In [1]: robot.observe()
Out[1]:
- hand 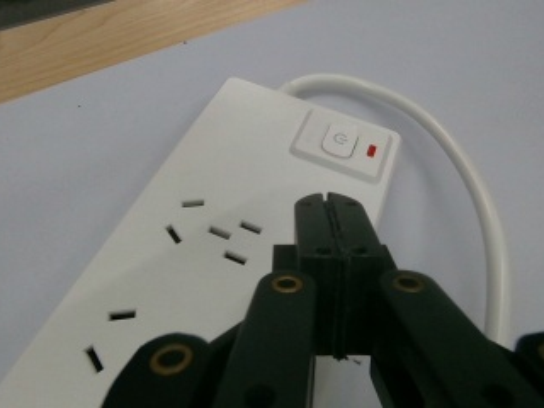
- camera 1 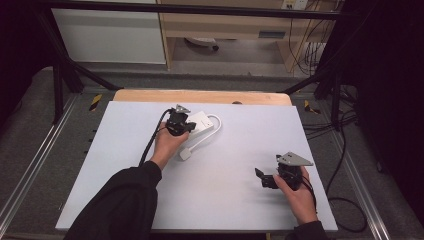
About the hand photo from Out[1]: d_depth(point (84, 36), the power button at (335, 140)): 10.2 cm
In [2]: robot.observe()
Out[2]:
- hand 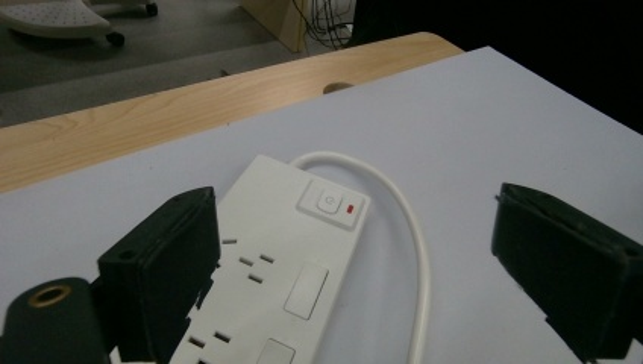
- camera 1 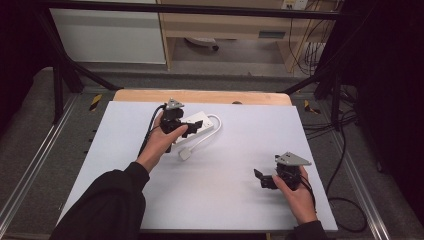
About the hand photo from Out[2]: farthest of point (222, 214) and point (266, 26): point (266, 26)
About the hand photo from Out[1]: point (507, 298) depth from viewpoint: 11.1 cm
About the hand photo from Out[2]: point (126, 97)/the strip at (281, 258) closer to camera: the strip at (281, 258)
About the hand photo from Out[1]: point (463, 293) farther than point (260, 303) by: 8.3 cm
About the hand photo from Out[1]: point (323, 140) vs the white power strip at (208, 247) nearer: the white power strip at (208, 247)
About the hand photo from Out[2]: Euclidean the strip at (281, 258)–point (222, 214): 4.5 cm
